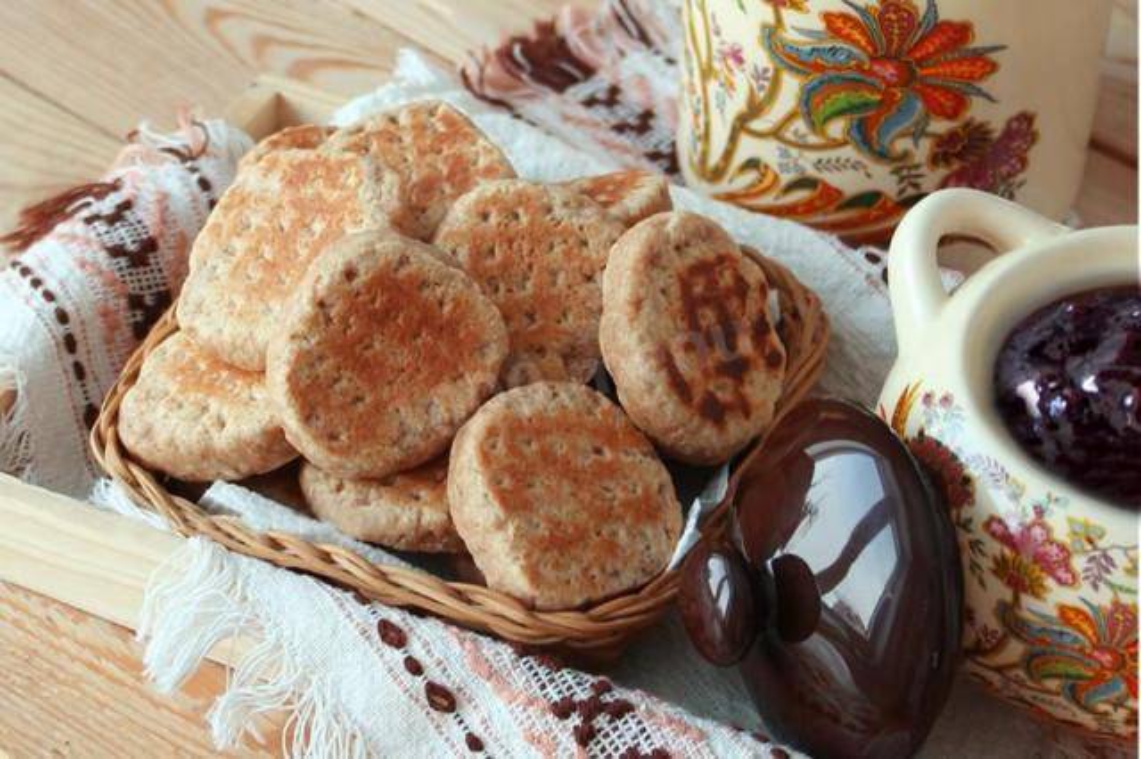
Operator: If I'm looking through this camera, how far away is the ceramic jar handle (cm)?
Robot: 61.9
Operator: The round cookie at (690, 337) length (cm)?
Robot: 7.2
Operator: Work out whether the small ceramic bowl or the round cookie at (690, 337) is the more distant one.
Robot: round cookie
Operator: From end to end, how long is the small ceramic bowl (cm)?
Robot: 13.9
